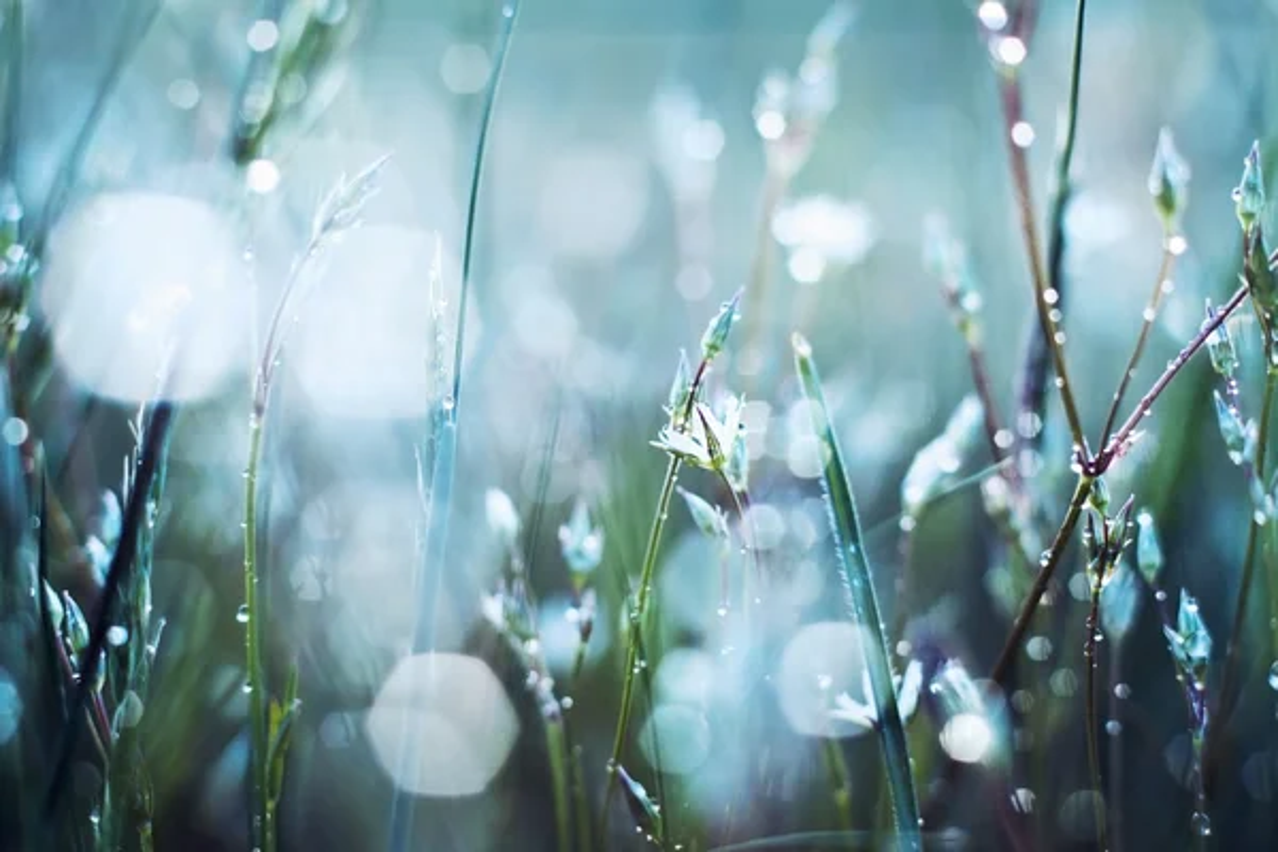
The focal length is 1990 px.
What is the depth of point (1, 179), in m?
0.275
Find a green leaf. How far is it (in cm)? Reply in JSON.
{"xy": [282, 735], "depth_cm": 24.3}
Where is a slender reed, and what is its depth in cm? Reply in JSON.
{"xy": [680, 450], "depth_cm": 24.0}
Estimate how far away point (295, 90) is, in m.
0.240
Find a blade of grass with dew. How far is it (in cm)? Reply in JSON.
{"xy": [109, 588], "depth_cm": 23.9}
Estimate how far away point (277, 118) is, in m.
0.238
